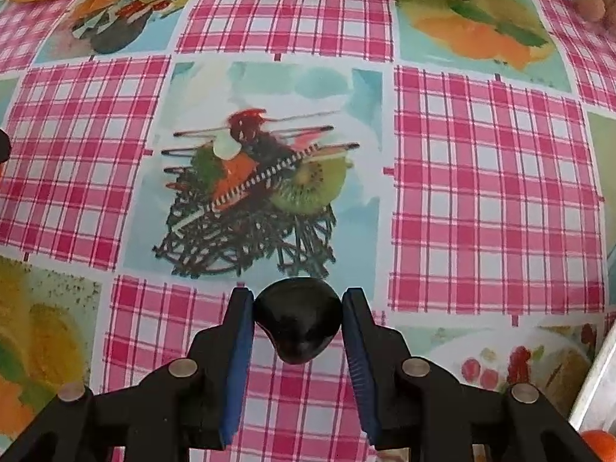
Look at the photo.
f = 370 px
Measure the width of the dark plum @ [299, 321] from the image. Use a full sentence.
To fit around the dark plum @ [299, 321], the fingers should spread 25 millimetres.

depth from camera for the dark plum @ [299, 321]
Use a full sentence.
Along the camera's viewing axis, the dark plum @ [299, 321] is 106 millimetres out.

